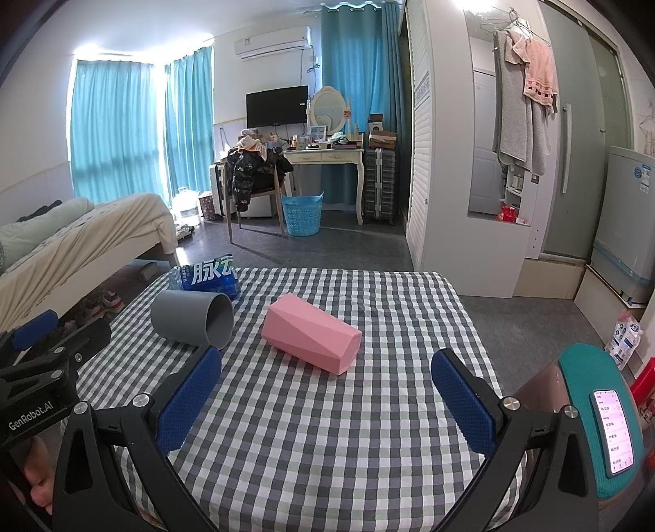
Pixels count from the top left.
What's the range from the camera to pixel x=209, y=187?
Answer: 3.01 meters.
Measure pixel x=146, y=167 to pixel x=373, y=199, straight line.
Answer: 3.02 meters.
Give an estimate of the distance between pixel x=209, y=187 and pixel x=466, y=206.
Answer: 3.11 meters.
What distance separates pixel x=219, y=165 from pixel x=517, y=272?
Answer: 2.78 meters.
